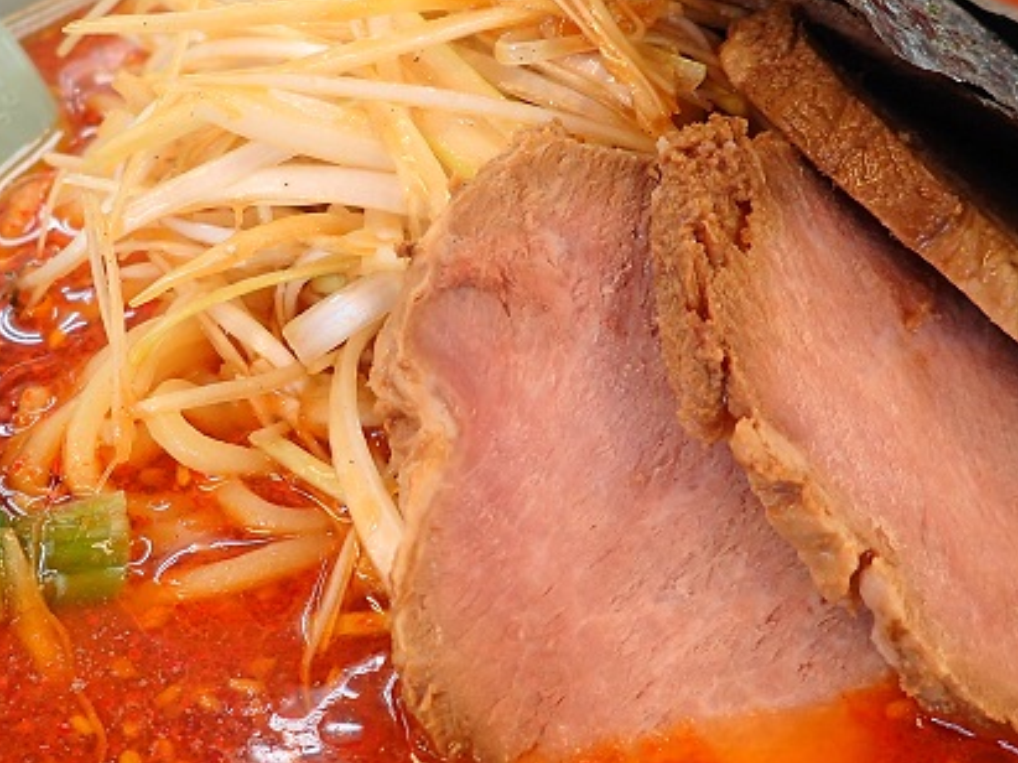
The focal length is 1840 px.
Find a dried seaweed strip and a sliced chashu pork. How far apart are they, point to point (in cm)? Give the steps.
Dried seaweed strip: at (972, 55), depth ≈ 18.1 cm
Sliced chashu pork: at (578, 496), depth ≈ 18.7 cm
Offset across the image ≈ 5.8 cm
Depth offset = 18.7 − 18.1 = 0.6 cm
Distance = √(offset across the image² + depth offset²) = √(5.8² + 0.6²) = 5.8 cm
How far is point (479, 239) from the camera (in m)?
0.184
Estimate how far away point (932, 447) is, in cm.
18.9
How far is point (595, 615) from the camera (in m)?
0.186
